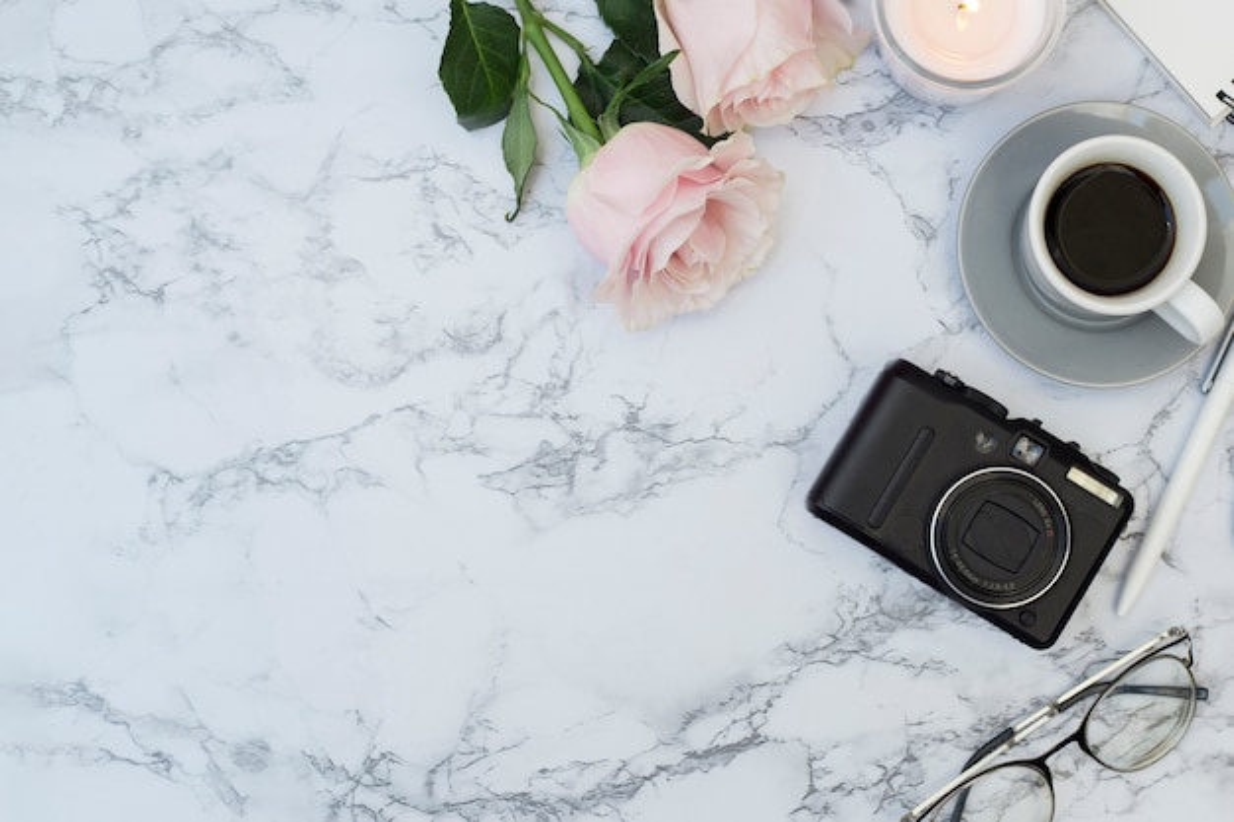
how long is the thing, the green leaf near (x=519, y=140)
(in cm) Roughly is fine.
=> 6 cm
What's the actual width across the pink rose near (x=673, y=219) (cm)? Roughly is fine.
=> 7 cm
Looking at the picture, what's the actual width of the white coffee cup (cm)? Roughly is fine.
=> 7 cm
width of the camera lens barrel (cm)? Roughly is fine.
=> 5 cm
